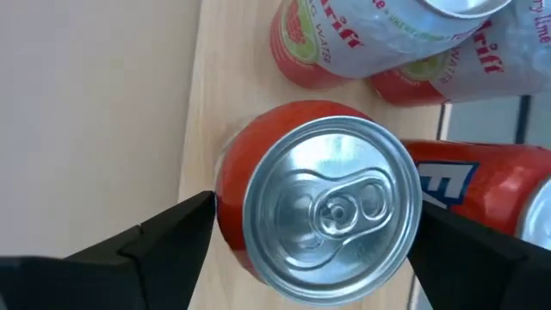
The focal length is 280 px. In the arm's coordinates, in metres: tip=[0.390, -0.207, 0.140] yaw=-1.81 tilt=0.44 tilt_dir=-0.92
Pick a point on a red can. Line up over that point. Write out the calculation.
Red can: at (331, 207)
Going straight down, the gripper lands at: (305, 203)
Gap right in the picture ~ -0.005 m, ignoring height (the point only appears right of the landing spot because of the viewpoint)
Gap up in the picture ~ 0.005 m
Picture right, in the arm's axes = (cos(yaw), sin(yaw)) = (cos(-1.81), sin(-1.81)) = (-0.237, -0.972)
Picture up, in the arm's axes = (-sin(yaw), cos(yaw)) = (0.972, -0.237)
Move = gap right * picture right + gap up * picture up = -0.005 * (-0.237, -0.972) + 0.005 * (0.972, -0.237) = (0.006, 0.004) m
Target = tip + move = (0.390, -0.207) + (0.006, 0.004) = (0.396, -0.203) m
Length of the move = sqrt(0.006**2 + 0.004**2) = 0.007 m
Already lined up (within 0.02 m)? 0.007 < 0.02, so yes
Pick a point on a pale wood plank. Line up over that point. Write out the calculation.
Pale wood plank: at (207, 86)
Going straight down, the gripper lands at: (305, 203)
Gap right in the picture ~ -0.035 m
Gap up in the picture ~ 0.064 m
Picture right, in the arm's axes = (cos(yaw), sin(yaw)) = (cos(-1.81), sin(-1.81)) = (-0.237, -0.972)
Picture up, in the arm's axes = (-sin(yaw), cos(yaw)) = (0.972, -0.237)
Move = gap right * picture right + gap up * picture up = -0.035 * (-0.237, -0.972) + 0.064 * (0.972, -0.237) = (0.071, 0.019) m
Target = tip + move = (0.390, -0.207) + (0.071, 0.019) = (0.461, -0.188) m
Length of the move = sqrt(0.071**2 + 0.019**2) = 0.073 m
Already lined up (within 0.02 m)? 0.073 >= 0.02, so no
